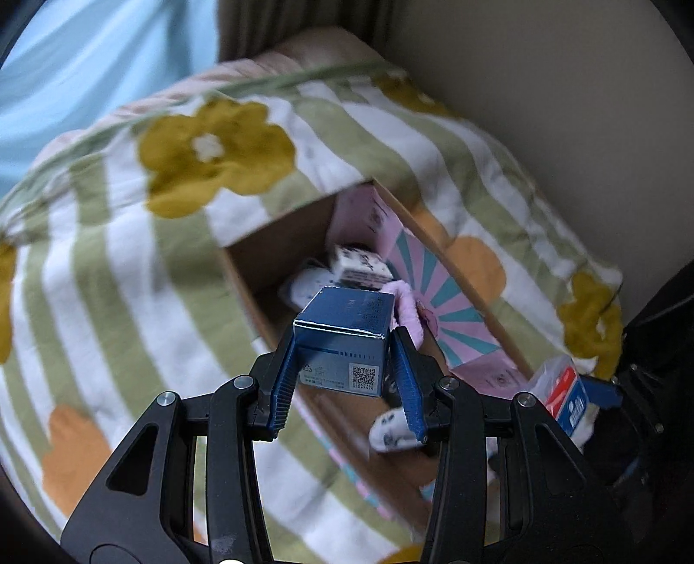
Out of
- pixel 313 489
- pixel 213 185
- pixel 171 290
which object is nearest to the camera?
pixel 313 489

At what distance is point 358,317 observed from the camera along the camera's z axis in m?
0.107

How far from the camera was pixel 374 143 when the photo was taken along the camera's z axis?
344 mm

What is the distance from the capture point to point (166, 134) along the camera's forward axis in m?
0.301

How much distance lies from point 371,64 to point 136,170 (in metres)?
0.573

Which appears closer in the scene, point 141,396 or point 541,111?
point 141,396

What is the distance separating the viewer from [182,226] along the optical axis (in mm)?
253

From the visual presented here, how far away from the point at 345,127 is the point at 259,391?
376mm

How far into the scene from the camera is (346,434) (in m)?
0.216

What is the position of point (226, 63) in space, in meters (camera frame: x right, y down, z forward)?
(-0.276, -0.467, 0.436)

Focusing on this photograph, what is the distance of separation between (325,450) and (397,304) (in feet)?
0.533

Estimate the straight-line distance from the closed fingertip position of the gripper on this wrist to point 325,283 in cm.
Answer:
13.6

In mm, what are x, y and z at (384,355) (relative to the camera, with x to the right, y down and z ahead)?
(14, 33, 96)

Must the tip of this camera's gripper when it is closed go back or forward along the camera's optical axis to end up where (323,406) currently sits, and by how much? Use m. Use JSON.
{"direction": "forward", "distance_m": 0.096}

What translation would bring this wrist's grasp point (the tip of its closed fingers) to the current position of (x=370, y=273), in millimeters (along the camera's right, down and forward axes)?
(24, -27, 134)

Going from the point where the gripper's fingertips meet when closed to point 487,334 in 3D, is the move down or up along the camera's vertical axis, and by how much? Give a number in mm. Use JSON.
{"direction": "down", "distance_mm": 26}

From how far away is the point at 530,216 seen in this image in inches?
15.41

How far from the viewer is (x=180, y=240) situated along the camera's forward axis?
250 mm

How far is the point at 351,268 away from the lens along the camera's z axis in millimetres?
259

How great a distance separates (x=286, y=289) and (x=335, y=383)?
0.575 feet

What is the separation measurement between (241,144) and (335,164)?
0.138 m

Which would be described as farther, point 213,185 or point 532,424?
point 213,185

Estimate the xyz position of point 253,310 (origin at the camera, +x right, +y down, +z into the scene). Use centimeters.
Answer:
(-6.8, 3.3, 18.4)

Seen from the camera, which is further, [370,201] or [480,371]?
[370,201]

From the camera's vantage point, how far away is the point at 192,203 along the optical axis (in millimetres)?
267

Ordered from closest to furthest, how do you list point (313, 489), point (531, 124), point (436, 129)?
point (313, 489), point (436, 129), point (531, 124)

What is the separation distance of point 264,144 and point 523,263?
42.1 cm
